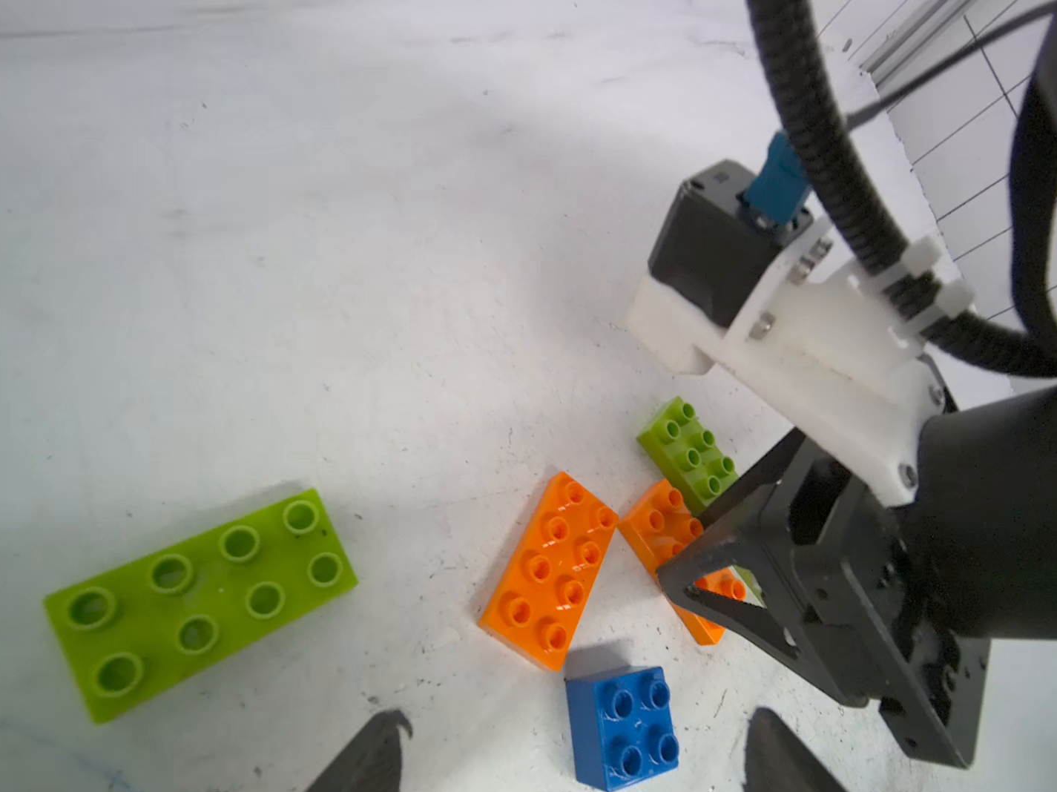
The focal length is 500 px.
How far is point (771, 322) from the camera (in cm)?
12.7
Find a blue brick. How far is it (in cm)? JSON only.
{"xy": [621, 721], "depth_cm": 16.7}
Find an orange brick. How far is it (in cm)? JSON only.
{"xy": [532, 616], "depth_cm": 16.8}
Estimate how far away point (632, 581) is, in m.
0.21
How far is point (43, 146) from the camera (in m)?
0.15
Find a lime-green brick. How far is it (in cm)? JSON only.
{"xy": [161, 616], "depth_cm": 12.4}
